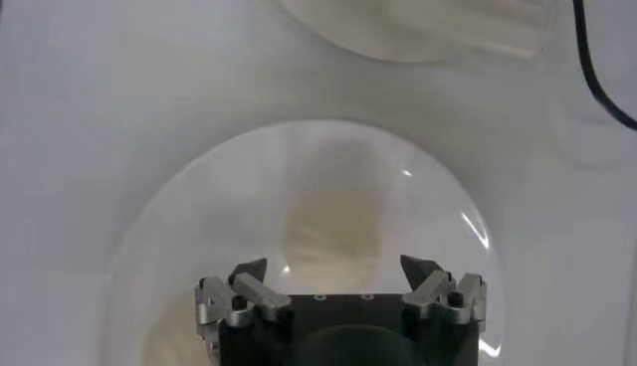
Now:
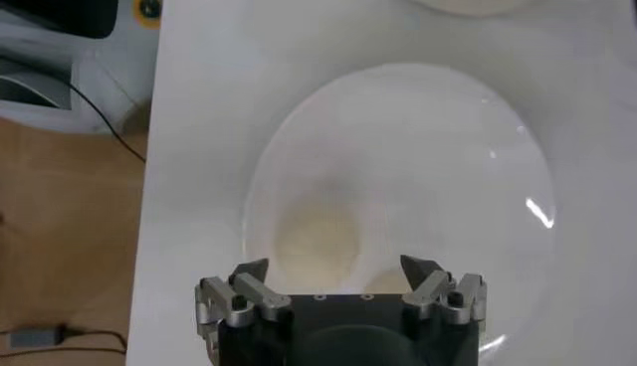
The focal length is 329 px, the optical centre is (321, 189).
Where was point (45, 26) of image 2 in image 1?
out of view
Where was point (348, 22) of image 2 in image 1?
[251, 67]
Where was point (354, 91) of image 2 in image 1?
[253, 154]
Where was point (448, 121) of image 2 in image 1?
[375, 188]
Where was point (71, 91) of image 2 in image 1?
out of view
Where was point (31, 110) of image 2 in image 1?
out of view
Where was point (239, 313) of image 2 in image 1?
on the gripper
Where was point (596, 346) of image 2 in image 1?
out of view
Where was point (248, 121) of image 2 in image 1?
[116, 191]
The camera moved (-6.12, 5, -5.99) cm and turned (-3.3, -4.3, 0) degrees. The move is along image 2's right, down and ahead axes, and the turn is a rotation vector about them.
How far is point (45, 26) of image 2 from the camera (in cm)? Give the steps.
Match in image 1: out of view, so can't triangulate
Depth ≈ 69.9 cm
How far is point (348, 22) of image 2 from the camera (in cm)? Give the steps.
Match in image 1: (251, 67)
Lens distortion: small
With the camera's turn undone = (251, 67) rotated by (3.3, 4.3, 0) degrees = (275, 47)
Parallax in x = 275 − 348 = -73 px
Pixels from centre = 275 − 321 = -46 px
Depth = (focal length × move right − pixels from centre × move ahead) / parallax = (329 × (-6.12) − (-46) × (-5.99)) / (-73) = (-2013.48 − 275.54) / (-73) = -2289.02 / (-73) = 31.4 cm
